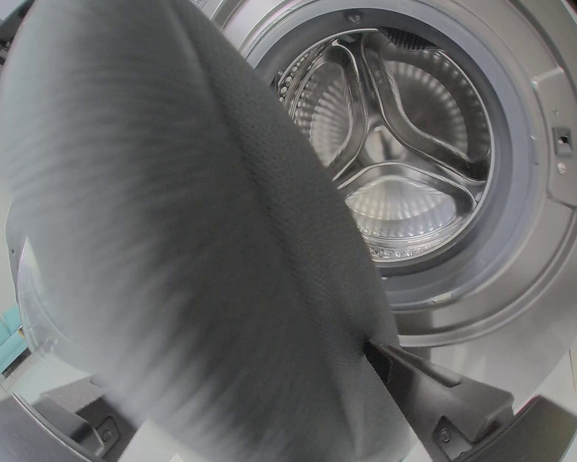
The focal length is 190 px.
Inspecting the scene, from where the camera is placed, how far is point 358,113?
1.227ft

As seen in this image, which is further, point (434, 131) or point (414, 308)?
point (434, 131)

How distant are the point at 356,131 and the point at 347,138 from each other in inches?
1.07

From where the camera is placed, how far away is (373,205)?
463 mm

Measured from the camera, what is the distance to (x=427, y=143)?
329mm

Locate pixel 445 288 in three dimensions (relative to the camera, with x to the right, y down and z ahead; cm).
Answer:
(16.0, 5.5, 15.8)

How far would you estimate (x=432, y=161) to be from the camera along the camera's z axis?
341mm

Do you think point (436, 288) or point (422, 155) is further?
point (422, 155)

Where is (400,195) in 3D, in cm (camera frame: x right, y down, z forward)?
(26.3, -8.6, 41.6)

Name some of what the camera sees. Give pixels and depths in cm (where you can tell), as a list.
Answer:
- drum (404, 134): 34.3 cm
- garment (198, 258)

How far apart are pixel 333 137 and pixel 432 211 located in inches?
11.28

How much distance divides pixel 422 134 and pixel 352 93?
172 mm

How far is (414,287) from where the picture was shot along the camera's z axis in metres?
0.185

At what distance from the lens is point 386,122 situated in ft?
1.146

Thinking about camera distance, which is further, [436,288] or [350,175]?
[350,175]

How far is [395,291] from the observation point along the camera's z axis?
0.199 metres

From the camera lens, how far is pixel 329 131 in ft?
1.434

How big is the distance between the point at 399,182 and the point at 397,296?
0.311 m
